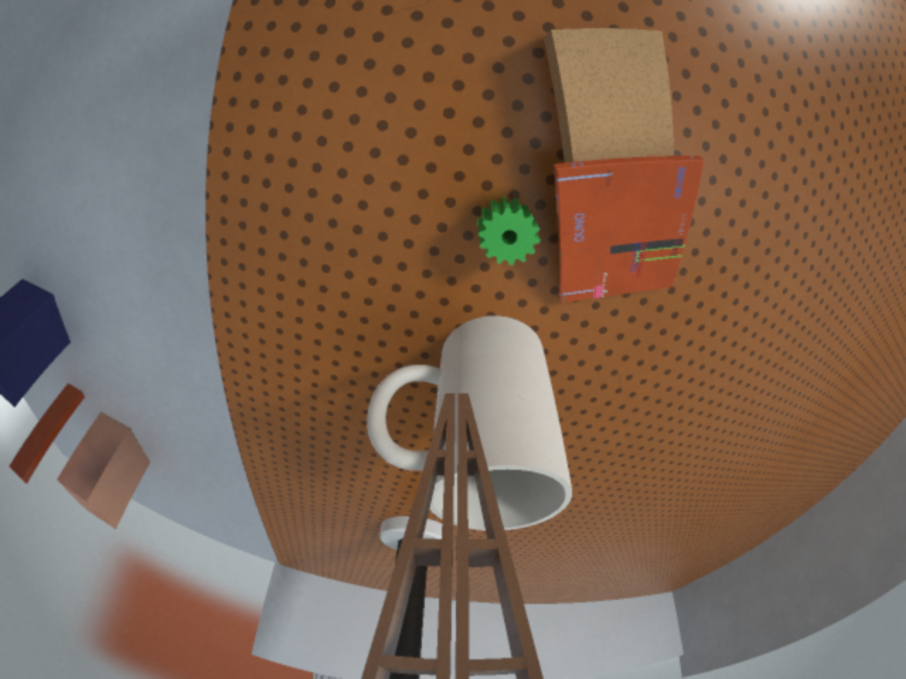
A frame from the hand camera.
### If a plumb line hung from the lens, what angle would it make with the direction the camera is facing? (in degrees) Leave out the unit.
37

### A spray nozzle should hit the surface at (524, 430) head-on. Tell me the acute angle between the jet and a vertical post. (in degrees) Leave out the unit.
90

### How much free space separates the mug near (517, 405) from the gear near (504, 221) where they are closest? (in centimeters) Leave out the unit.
4.5

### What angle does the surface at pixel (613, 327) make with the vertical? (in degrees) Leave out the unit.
90

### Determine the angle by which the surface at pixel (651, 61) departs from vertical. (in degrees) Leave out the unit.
90

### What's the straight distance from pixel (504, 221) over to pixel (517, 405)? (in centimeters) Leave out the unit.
8.7

